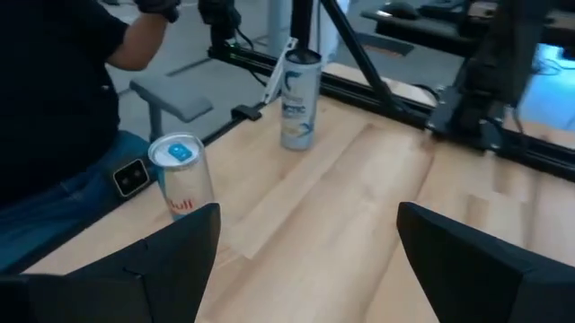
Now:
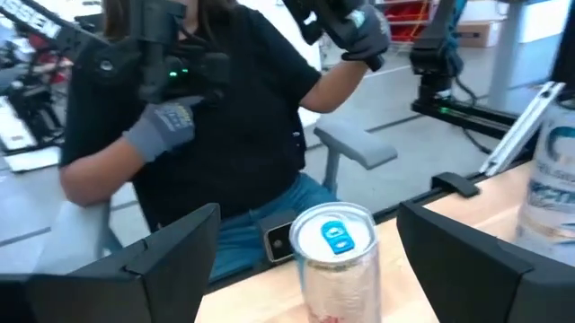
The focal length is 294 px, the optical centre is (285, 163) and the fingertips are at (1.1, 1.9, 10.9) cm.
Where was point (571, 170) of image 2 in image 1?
[297, 95]
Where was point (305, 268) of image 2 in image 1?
[164, 174]
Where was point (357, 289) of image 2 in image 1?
[198, 179]
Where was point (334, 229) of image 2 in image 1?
[177, 148]
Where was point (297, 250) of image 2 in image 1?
[155, 164]
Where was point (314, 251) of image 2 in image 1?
[167, 162]
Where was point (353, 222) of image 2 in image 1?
[187, 142]
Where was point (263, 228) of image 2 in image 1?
[110, 171]
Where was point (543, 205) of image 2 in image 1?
[288, 117]
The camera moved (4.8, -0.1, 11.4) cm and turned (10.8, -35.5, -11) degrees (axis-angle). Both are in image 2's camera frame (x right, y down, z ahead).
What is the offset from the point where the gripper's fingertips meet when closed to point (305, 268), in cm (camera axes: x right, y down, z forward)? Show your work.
Same point in image 1: (164, 174)
Lens distortion: small
Corrected for the turn = (164, 174) rotated by (-10.8, 35.5, 11) degrees = (347, 225)
Disparity in y = 225 - 268 = -43 px
Pixels from centre = 225 - 163 = 62 px
Depth = (focal length * move down - pixels from centre * move ahead) / disparity = (294 * (-0.1) - 62 * 11.4) / (-43) = (-29.4 - 706.8) / (-43) = -736.2 / (-43) = 17.1 cm
Right of the camera = (x - centre x) * depth / focal length = (305 - 285) * 17.1 / 294 = 1.2 cm
Down from the camera = (y - centre y) * depth / focal length = (268 - 163) * 17.1 / 294 = 6.1 cm
Offset = (right, down, depth) - fingertips = (1.2, 6.1, 17.1) - (1.1, 1.9, 10.9) = (0.1, 4.2, 6.2) cm
Is that point where the fingertips would close? no
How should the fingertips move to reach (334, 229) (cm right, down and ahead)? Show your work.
Same point in image 1: (177, 148)
Lens distortion: small
Corrected for the turn = (177, 148) rotated by (-10.8, 35.5, 11) degrees = (364, 203)
Disparity in x = 364 - 334 = 30 px
Pixels from centre = 364 - 285 = 79 px
Depth = (focal length * move right - pixels from centre * move ahead) / disparity = (294 * 4.8 - 79 * 11.4) / 30 = (1411.2 - 900.6) / 30 = 510.6 / 30 = 17.0 cm
Right of the camera = (x - centre x) * depth / focal length = (334 - 285) * 17.0 / 294 = 2.8 cm
Down from the camera = (y - centre y) * depth / focal length = (229 - 163) * 17.0 / 294 = 3.8 cm
Offset = (right, down, depth) - fingertips = (2.8, 3.8, 17.0) - (1.1, 1.9, 10.9) = (1.7, 1.9, 6.1) cm
Is that point where the fingertips would close? no
